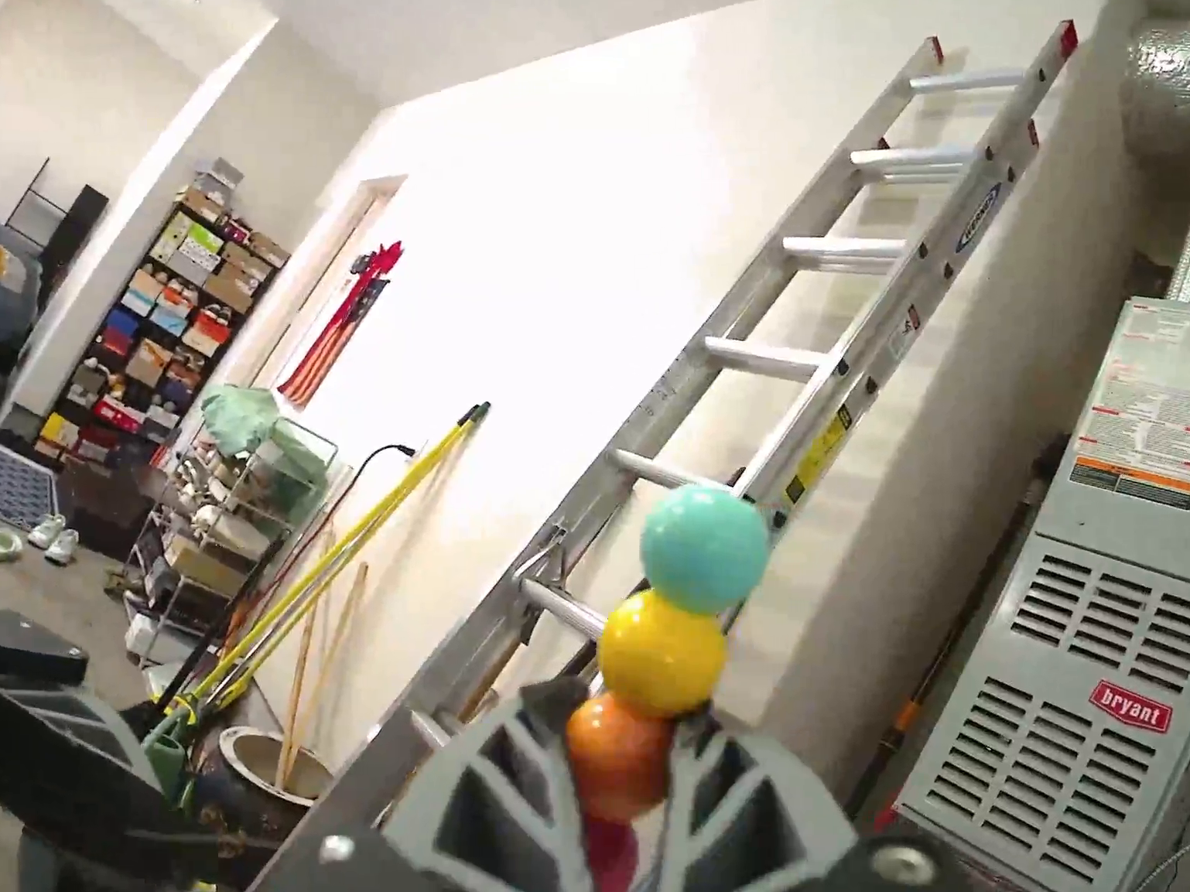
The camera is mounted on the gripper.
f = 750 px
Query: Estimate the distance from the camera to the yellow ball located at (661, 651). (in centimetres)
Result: 9.6
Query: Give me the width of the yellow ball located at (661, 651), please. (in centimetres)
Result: 1.7
